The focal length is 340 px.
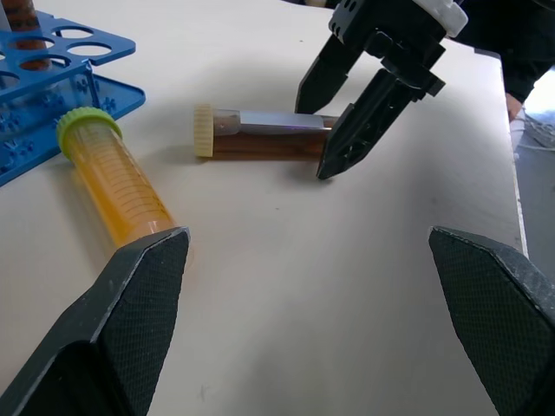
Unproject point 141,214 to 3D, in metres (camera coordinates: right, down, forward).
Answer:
(-0.061, 0.002, 0.154)

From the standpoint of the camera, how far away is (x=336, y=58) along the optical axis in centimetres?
24.6

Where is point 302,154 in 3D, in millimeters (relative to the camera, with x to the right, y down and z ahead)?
(17, -38, 241)

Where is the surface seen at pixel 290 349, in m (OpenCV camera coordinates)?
(0.005, 0.056, 0.137)

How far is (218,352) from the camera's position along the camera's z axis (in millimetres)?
133

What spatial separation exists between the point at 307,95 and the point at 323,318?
0.577 ft

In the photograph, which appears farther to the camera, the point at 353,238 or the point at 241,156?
the point at 241,156

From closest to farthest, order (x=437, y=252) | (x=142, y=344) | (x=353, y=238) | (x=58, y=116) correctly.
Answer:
1. (x=142, y=344)
2. (x=437, y=252)
3. (x=353, y=238)
4. (x=58, y=116)

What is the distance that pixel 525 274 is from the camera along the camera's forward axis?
67 mm

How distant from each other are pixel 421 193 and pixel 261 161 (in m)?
0.108

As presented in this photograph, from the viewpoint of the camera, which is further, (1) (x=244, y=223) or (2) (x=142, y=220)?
(1) (x=244, y=223)

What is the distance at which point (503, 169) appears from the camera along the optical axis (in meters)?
0.264

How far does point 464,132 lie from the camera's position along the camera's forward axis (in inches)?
11.92

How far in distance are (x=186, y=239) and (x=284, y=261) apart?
80 millimetres

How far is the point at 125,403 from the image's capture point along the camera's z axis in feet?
0.204

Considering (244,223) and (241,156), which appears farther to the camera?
(241,156)

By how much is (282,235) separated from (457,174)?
150mm

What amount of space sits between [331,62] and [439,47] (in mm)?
87

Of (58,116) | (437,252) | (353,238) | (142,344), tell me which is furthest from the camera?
(58,116)

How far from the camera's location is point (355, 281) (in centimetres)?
16.6

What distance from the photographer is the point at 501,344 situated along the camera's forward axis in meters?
0.069

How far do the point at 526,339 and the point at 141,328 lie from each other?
0.240 feet

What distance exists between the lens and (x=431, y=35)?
0.172 m
